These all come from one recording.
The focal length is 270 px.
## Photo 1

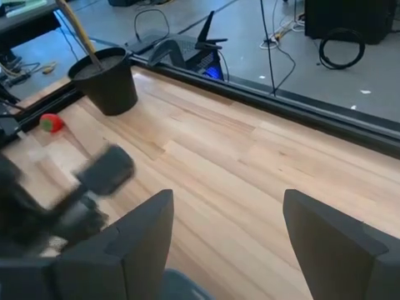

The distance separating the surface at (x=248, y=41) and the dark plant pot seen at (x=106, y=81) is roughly 2.4 m.
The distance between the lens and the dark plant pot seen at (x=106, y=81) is 0.5 m.
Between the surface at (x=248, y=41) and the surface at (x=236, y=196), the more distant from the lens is the surface at (x=248, y=41).
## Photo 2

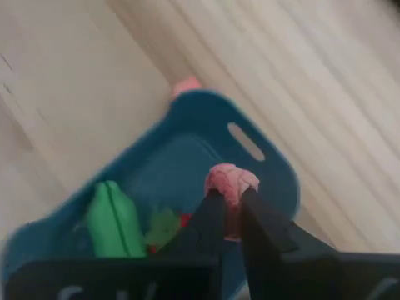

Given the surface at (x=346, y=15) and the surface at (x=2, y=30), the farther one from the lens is the surface at (x=346, y=15).
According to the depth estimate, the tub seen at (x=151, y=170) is 0.2 m from the camera.
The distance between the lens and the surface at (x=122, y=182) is 0.2 m.
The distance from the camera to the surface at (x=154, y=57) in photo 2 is 0.2 m.
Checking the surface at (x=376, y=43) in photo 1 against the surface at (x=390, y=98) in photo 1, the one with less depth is the surface at (x=390, y=98) in photo 1.
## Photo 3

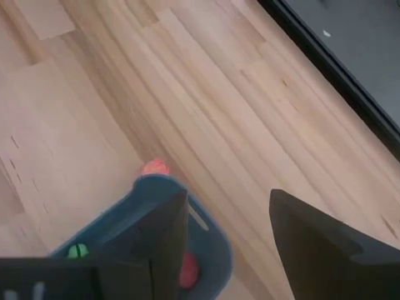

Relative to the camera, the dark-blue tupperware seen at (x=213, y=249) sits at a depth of 0.2 m.
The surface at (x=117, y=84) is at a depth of 0.3 m.
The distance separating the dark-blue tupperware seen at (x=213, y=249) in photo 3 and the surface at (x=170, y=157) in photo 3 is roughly 0.1 m.
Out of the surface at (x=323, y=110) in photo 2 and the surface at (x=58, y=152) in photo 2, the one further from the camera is the surface at (x=323, y=110) in photo 2.
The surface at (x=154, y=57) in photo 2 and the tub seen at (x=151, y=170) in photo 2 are 0.1 m apart.
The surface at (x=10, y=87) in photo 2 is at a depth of 0.2 m.
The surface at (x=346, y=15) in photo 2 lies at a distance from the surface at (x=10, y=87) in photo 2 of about 0.3 m.
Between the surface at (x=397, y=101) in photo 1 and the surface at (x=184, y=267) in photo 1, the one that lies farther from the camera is the surface at (x=397, y=101) in photo 1.
